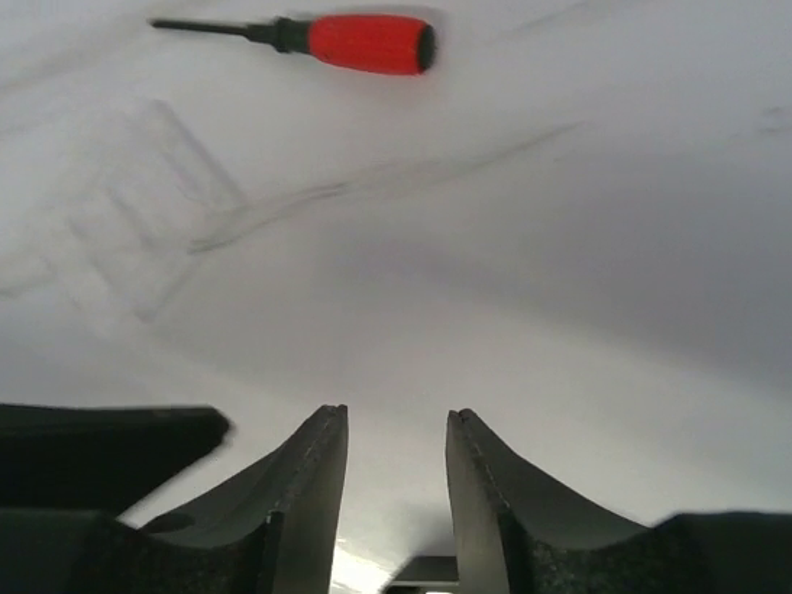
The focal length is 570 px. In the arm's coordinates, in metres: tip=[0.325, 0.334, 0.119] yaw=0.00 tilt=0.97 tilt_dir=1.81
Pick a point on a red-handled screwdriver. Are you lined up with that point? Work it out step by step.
Red-handled screwdriver: at (388, 44)
Going straight down, the gripper lands at: (473, 405)
Error right in the image ≈ -0.028 m
Error up in the image ≈ 0.152 m
Image right, in the arm's axes = (cos(yaw), sin(yaw)) = (cos(0.00), sin(0.00)) = (1.000, 0.000)
Image up, in the arm's axes = (-sin(yaw), cos(yaw)) = (0.000, 1.000)
Move = error right × image right + error up × image up = -0.028 × (1.000, 0.000) + 0.152 × (0.000, 1.000) = (-0.028, 0.152) m
Goal = tip + move = (0.325, 0.334) + (-0.028, 0.152) = (0.297, 0.486) m
Distance to move = √((-0.028)² + 0.152²) = 0.155 m
Lined up (within 0.02 m)? 0.155 ≥ 0.02, so no
